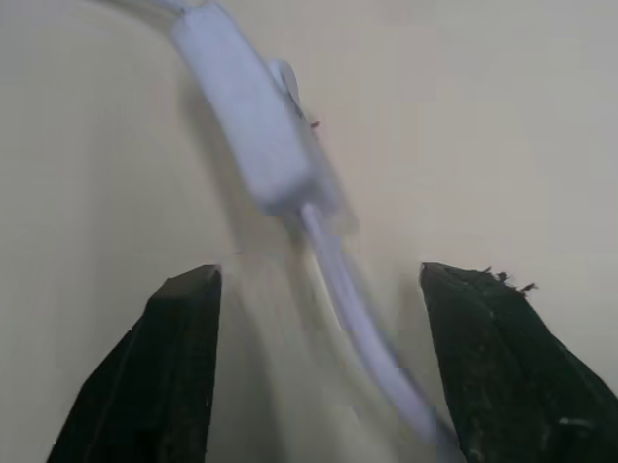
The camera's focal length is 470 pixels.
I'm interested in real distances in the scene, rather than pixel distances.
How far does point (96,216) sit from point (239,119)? about 0.054 m
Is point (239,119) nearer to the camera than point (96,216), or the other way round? point (239,119)
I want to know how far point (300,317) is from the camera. about 0.109 m
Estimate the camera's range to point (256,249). about 0.117 m
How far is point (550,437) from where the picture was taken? about 0.063 m
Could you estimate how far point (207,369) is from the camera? about 0.085 m
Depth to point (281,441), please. about 0.097 m
